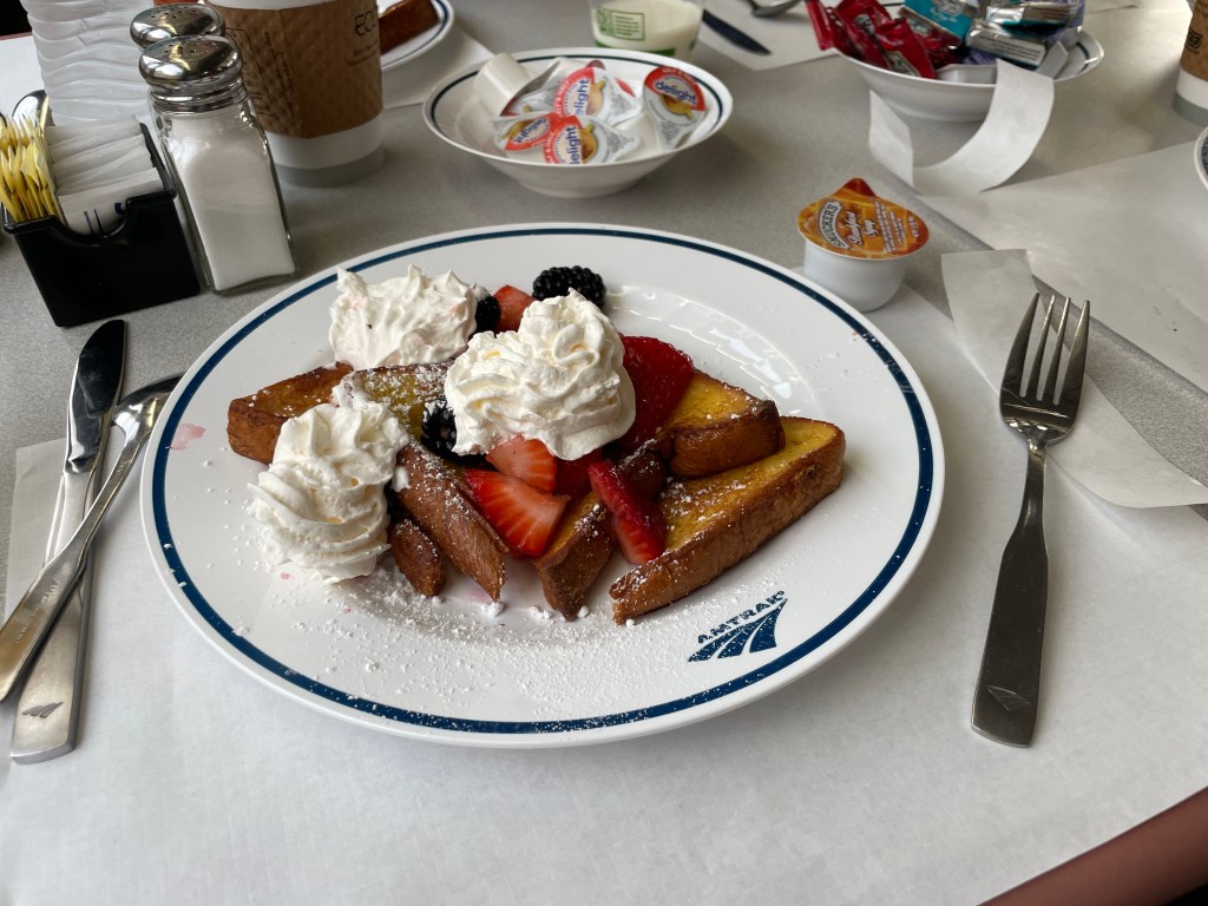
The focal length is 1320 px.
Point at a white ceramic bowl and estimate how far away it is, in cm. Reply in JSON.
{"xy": [564, 178], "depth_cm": 59.9}
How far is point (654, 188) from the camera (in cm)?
64.1
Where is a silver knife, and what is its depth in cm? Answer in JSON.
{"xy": [70, 632], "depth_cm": 40.3}
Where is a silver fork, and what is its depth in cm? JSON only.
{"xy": [1026, 539], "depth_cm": 42.5}
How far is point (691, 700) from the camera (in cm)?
36.6
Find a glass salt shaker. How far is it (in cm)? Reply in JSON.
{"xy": [218, 161], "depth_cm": 52.0}
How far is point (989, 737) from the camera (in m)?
0.375
